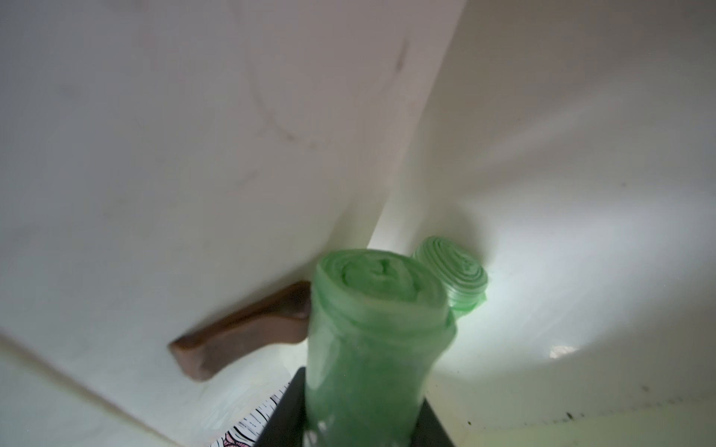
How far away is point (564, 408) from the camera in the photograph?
0.132 metres

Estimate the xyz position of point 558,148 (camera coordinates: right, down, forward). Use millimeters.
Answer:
(82, -31, 99)

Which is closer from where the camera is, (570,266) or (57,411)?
(57,411)

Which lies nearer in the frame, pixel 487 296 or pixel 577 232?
pixel 577 232

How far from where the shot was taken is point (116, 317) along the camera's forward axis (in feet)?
0.154

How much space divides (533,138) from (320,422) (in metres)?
0.125

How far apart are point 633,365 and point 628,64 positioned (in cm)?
10.9

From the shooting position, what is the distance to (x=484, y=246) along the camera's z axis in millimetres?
135

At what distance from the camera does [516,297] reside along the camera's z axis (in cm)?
13.1

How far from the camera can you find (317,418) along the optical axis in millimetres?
71

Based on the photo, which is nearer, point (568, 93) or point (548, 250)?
point (568, 93)

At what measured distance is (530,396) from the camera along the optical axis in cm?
14.5

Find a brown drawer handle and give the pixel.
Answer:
(241,340)

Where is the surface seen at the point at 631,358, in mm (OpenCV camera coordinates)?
(116, 49, 104)

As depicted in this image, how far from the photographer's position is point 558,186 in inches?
4.05

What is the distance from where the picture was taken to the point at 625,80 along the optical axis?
3.20 inches

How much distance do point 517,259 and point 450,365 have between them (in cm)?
10.1

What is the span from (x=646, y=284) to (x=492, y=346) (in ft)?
0.260
